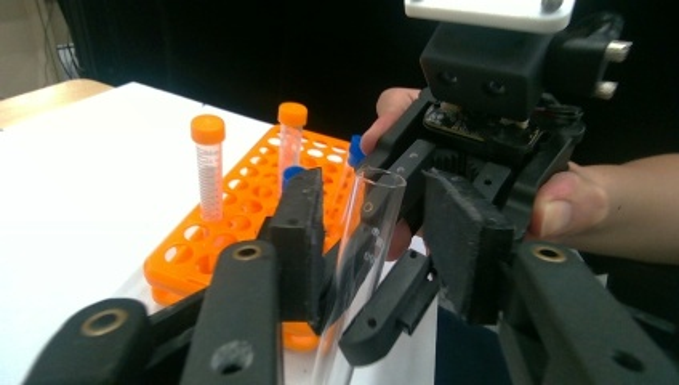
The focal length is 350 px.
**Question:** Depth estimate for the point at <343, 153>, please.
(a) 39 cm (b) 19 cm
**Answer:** (a) 39 cm

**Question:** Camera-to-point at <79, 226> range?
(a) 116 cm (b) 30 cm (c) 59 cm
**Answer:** (b) 30 cm

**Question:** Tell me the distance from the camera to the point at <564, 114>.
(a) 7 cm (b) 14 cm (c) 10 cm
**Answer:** (b) 14 cm

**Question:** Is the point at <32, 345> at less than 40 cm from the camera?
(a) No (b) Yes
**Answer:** (b) Yes

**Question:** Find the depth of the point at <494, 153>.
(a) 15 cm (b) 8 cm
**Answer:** (a) 15 cm

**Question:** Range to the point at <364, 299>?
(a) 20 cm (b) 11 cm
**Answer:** (b) 11 cm

